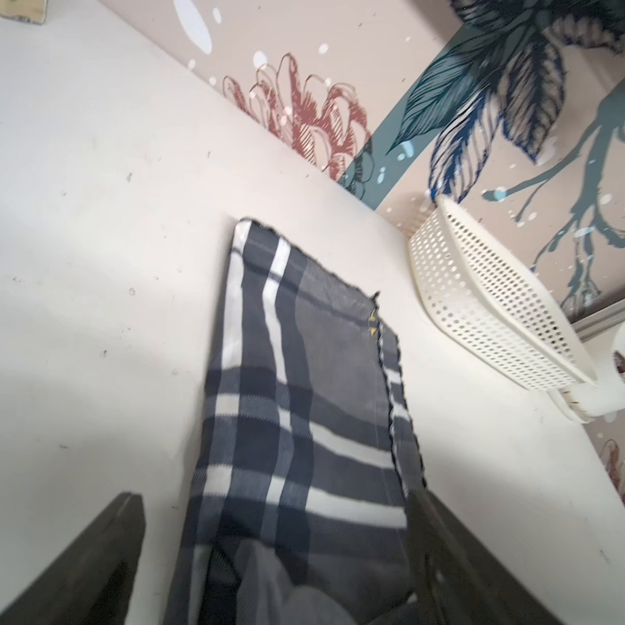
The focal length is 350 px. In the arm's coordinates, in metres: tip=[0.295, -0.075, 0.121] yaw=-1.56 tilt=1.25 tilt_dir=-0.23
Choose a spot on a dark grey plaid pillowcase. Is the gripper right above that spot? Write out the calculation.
Dark grey plaid pillowcase: at (308, 470)
Where the gripper would land: (139, 556)
Error right in the image ≈ 0.097 m
Error up in the image ≈ 0.050 m
Image right, in the arm's axes = (cos(yaw), sin(yaw)) = (cos(-1.56), sin(-1.56)) = (0.011, -1.000)
Image up, in the arm's axes = (-sin(yaw), cos(yaw)) = (1.000, 0.011)
Move = error right * image right + error up * image up = 0.097 * (0.011, -1.000) + 0.050 * (1.000, 0.011) = (0.051, -0.096) m
New position = tip + move = (0.295, -0.075) + (0.051, -0.096) = (0.346, -0.171) m
Distance to move = sqrt(0.051^2 + (-0.096)^2) = 0.109 m
Lined up (within 0.02 m)? 0.109 >= 0.02, so no
